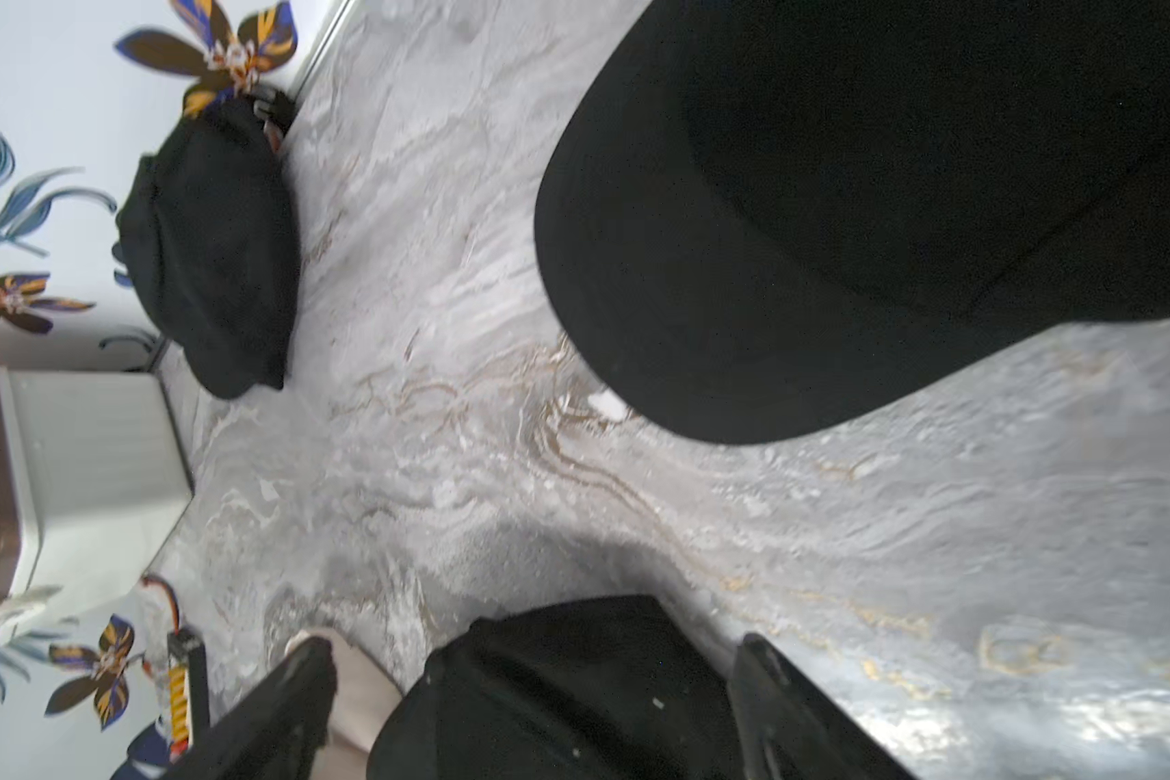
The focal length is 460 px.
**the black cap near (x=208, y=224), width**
The black cap near (x=208, y=224) is approximately 4.9 inches in width.

